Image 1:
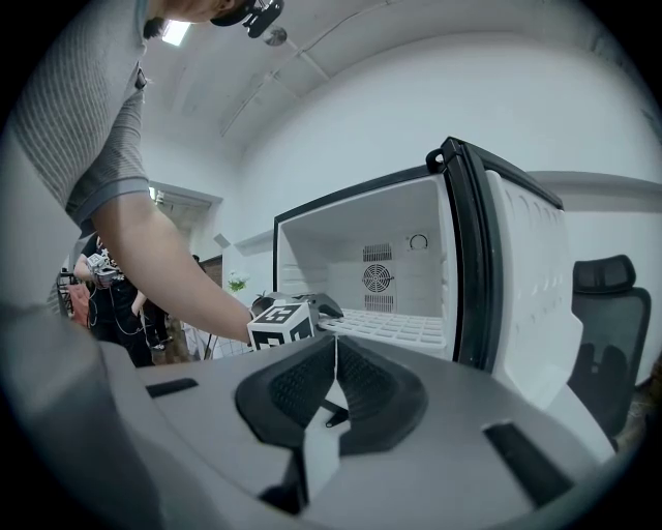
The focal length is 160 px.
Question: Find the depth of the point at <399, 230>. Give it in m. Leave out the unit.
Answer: 0.41

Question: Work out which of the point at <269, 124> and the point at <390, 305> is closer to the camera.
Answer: point at <390, 305>

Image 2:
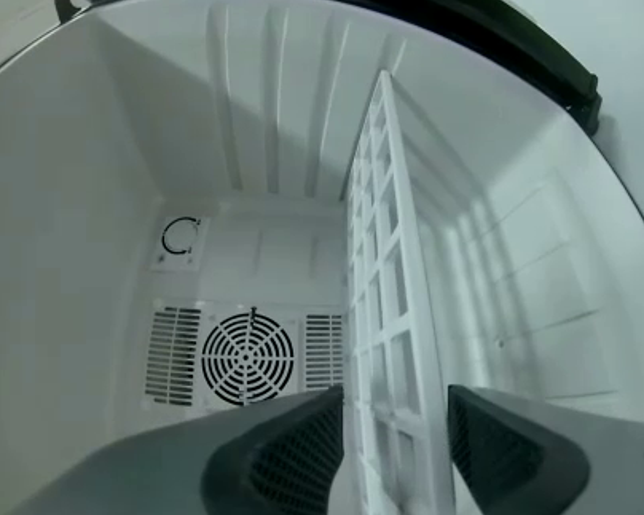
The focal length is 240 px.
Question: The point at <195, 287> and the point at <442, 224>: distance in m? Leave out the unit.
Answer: 0.29

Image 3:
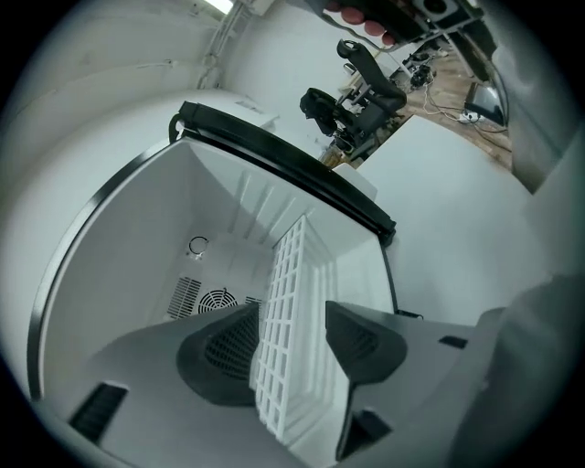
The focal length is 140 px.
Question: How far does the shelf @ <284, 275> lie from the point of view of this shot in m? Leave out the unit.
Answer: 0.21

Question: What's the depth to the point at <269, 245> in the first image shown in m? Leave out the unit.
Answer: 1.63

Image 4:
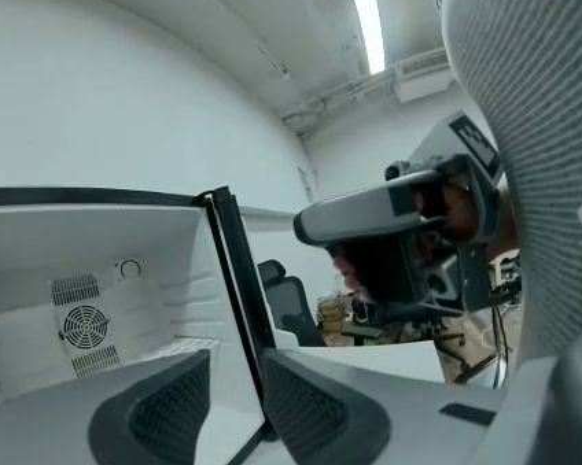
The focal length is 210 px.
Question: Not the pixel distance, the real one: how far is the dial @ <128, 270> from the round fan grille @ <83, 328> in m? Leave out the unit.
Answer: 0.16

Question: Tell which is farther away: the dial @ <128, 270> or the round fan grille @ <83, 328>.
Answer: dial

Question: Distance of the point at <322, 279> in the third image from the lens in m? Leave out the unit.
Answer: 0.38

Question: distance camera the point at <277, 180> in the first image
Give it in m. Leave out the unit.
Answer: 1.40

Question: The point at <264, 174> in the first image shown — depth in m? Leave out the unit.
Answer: 1.58

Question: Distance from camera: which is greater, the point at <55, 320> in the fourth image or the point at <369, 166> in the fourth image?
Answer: point at <369, 166> in the fourth image

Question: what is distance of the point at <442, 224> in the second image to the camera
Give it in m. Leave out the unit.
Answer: 0.28

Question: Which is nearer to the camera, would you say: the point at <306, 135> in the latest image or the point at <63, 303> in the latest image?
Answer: point at <63, 303> in the latest image

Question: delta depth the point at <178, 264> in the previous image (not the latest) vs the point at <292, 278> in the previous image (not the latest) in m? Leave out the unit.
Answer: 0.05

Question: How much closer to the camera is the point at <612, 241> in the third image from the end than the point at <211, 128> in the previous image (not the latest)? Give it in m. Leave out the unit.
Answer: 0.06

